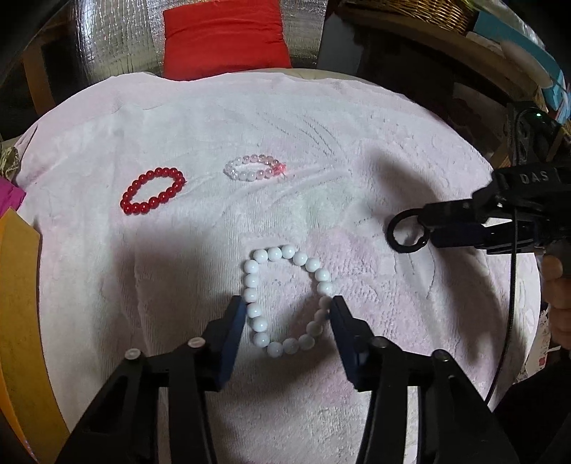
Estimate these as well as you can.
Q: So how far away from us is the white beads near (287, 299) in this picture (mm)? Leave out the unit.
A: 135
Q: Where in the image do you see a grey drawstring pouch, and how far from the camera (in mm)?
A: No grey drawstring pouch in this image.
